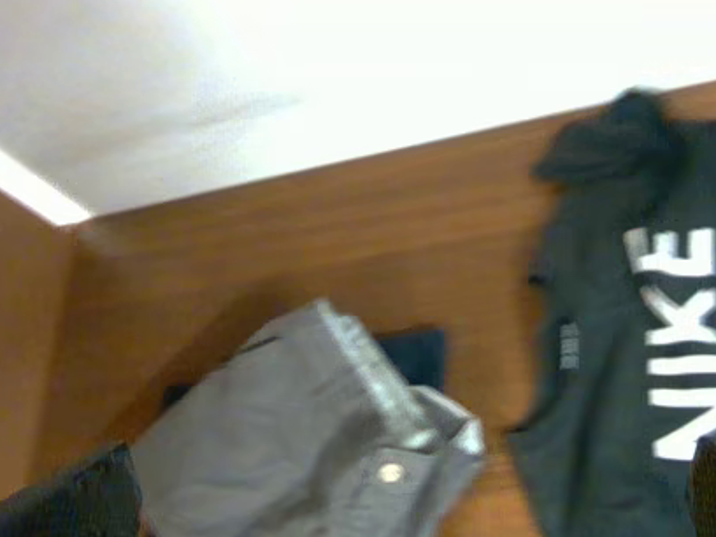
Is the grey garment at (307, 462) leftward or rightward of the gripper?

left

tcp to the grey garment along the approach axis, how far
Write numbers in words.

thirty-one centimetres

